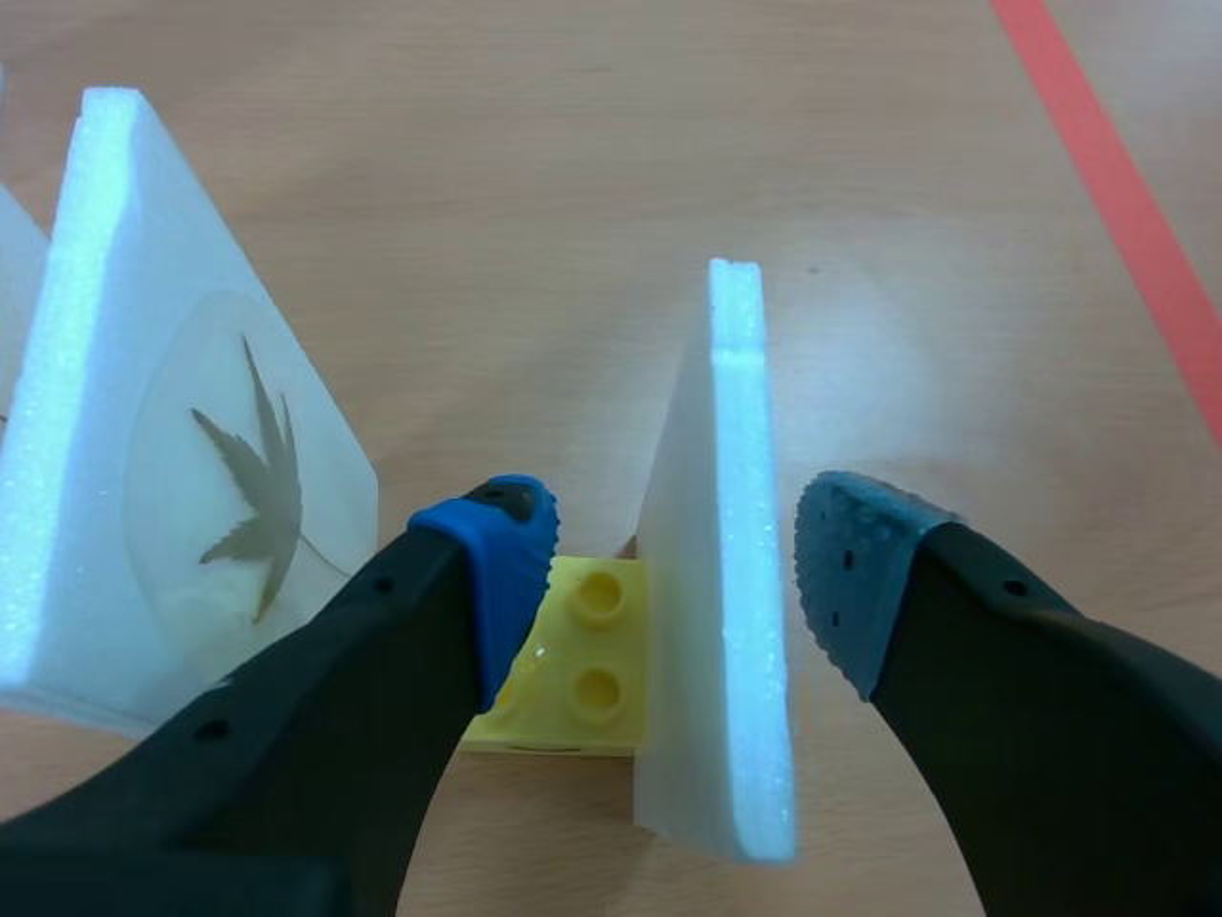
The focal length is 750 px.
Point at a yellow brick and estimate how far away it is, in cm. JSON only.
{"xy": [569, 698], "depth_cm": 12.5}
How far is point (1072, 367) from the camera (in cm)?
18.4
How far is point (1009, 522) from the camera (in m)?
0.165
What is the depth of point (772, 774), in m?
0.062
